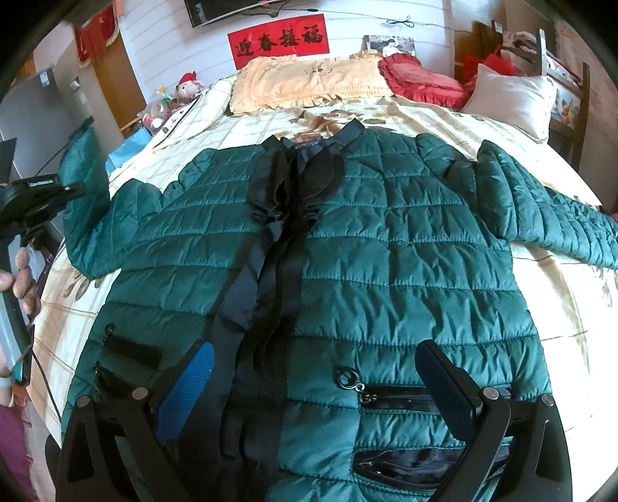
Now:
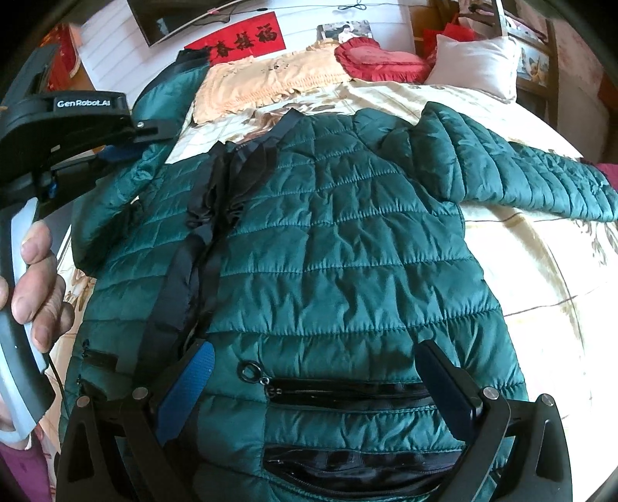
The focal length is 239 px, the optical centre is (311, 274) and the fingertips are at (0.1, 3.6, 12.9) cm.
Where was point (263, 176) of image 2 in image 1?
[332, 182]
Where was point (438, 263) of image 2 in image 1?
[498, 292]
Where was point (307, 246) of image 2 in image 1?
[390, 262]
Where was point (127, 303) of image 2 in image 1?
[174, 291]
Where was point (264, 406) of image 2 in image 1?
[357, 412]
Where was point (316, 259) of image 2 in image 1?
[403, 276]
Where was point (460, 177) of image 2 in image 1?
[515, 220]
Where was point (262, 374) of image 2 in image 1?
[357, 381]
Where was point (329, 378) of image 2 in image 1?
[421, 385]
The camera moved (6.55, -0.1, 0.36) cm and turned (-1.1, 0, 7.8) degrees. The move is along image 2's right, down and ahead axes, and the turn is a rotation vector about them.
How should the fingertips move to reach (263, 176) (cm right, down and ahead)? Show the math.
In image 1: (332, 182)
Lens distortion: too large to triangulate
Depth ≈ 25.3 cm
Right of the camera ≈ -5.5 cm
Down from the camera ≈ -11.1 cm
From the fingertips = (right, down, depth) - fingertips = (-5.5, -11.1, 25.3) - (0.1, 3.6, 12.9) = (-5.6, -14.7, 12.4) cm
If I closed now, would that point be between the fingertips? no
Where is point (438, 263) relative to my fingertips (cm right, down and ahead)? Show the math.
In image 1: (498, 292)
Lens distortion: too large to triangulate
Depth ≈ 14.5 cm
Right of the camera ≈ 8.6 cm
Down from the camera ≈ -0.7 cm
From the fingertips = (right, down, depth) - fingertips = (8.6, -0.7, 14.5) - (0.1, 3.6, 12.9) = (8.5, -4.3, 1.6) cm
If I closed now, would that point be between the fingertips? no
